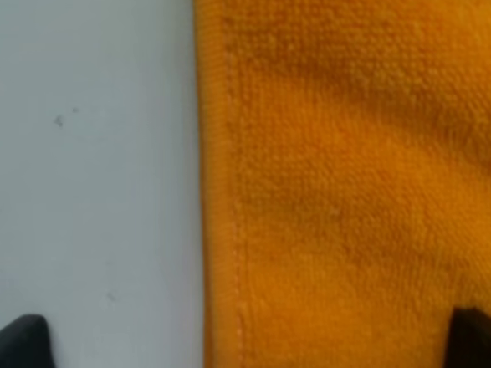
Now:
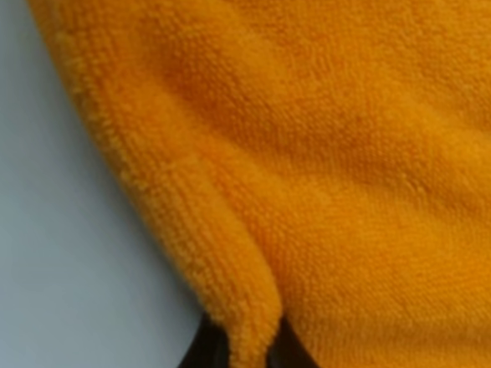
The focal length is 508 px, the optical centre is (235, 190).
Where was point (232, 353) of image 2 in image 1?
on the gripper
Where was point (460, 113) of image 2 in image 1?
out of view
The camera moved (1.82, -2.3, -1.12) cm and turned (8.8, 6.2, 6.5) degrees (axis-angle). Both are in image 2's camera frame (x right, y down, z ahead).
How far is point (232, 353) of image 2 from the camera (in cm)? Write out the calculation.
In image 1: it moves with the camera, so can't triangulate
Depth ≈ 9.3 cm
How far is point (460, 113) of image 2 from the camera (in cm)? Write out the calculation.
In image 1: out of view, so can't triangulate
Depth ≈ 12.4 cm
